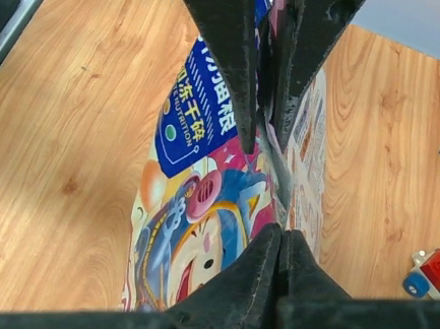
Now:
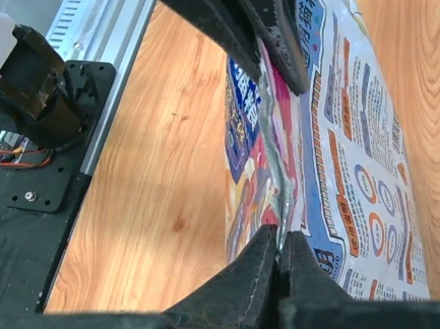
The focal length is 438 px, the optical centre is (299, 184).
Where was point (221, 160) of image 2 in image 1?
[130, 131]
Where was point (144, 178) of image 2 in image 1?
[36, 128]
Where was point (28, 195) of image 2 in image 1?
out of view
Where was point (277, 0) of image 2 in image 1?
moved
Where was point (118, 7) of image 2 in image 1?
out of view
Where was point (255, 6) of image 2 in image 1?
moved
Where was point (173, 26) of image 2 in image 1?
out of view
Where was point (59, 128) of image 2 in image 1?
out of view
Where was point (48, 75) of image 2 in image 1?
out of view
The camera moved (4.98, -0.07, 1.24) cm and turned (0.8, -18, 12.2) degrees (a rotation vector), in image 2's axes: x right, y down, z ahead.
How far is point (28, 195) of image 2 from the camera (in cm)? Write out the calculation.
Same point in image 1: out of view, so can't triangulate
Depth by eye ~ 47.6 cm
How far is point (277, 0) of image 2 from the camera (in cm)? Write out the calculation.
Same point in image 1: it moved, so can't triangulate
Depth by eye ~ 13.1 cm
